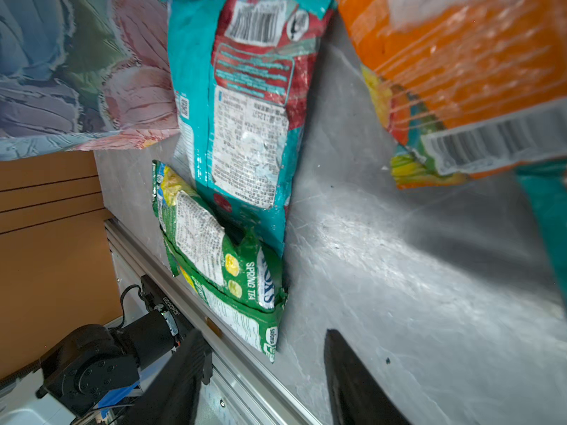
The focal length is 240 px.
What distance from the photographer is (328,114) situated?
5.18 inches

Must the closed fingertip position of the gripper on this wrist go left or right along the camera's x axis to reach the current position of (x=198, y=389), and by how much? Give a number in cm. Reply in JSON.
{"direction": "left", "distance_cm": 2.5}

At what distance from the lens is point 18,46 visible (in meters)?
0.121

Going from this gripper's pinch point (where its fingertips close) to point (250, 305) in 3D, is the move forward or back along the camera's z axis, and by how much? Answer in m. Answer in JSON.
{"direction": "forward", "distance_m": 0.067}

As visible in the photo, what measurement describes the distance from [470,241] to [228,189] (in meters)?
0.128

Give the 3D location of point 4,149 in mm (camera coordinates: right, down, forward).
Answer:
(-167, -35, 127)

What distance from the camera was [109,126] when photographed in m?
0.159

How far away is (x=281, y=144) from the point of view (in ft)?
0.425

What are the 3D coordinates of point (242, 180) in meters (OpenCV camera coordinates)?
(-0.027, -0.019, 0.147)

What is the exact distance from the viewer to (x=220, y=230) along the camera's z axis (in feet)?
0.471

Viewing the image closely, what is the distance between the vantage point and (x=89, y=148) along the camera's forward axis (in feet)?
0.630

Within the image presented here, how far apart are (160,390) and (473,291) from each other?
127 millimetres

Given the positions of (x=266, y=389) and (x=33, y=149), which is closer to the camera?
(x=33, y=149)

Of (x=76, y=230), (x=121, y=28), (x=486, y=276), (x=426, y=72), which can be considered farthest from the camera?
(x=76, y=230)

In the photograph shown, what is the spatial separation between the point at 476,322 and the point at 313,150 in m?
0.109

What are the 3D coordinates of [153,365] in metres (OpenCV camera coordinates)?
(-0.190, 0.207, 0.335)

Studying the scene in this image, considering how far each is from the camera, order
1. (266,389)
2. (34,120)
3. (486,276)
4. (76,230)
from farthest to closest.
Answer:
(76,230) → (266,389) → (34,120) → (486,276)

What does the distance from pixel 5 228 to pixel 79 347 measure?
324mm

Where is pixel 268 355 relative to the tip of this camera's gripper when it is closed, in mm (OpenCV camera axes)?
(-6, 60, 101)

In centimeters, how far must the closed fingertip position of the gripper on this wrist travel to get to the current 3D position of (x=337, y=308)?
7.8

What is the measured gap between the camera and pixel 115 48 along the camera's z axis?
161 millimetres

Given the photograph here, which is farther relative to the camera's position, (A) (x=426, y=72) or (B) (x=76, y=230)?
(B) (x=76, y=230)

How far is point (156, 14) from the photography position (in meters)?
0.186

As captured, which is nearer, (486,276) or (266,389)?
(486,276)

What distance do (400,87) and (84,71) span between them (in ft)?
0.624

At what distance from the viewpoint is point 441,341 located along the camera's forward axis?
0.126m

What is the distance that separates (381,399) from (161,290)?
15.49 inches
